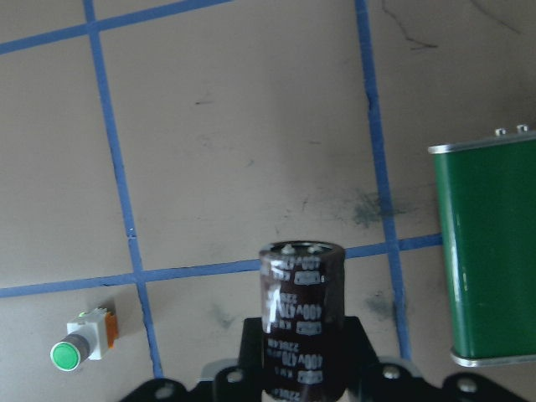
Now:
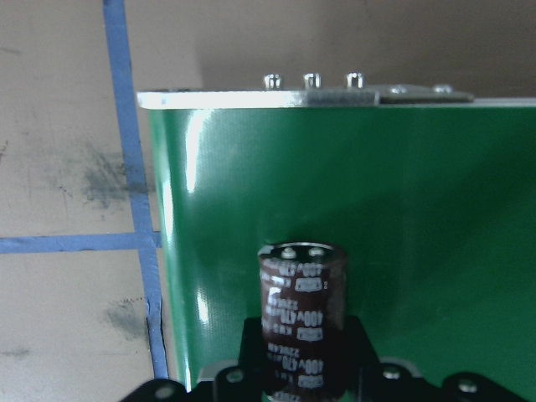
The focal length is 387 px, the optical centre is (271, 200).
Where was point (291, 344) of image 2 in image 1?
moved
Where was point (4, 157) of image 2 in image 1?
[307, 203]
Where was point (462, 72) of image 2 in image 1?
out of view
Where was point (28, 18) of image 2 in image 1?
[326, 124]
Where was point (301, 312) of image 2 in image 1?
moved
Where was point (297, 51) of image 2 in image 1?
[483, 118]
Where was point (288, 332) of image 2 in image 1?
moved
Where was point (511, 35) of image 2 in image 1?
out of view
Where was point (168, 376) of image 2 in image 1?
[409, 348]
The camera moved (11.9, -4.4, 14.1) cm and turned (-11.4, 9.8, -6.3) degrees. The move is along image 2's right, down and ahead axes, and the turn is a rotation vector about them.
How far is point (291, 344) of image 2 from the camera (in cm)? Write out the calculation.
In image 1: it moved, so can't triangulate
Depth by eye ≈ 12.4 cm
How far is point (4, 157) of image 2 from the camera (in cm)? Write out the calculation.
In image 1: (307, 203)
Lens distortion: small
With the camera's turn undone = (307, 203) rotated by (11.4, -9.8, 6.3) degrees = (244, 125)
Disparity in x = 244 - 4 = 240 px
Pixels from centre = 244 - 271 = -27 px
Depth = (focal length · move right - pixels from centre · move ahead) / disparity = (387 · 11.9 - (-27) · 14.1) / 240 = (4605.3 - (-380.7)) / 240 = 4986 / 240 = 20.8 cm
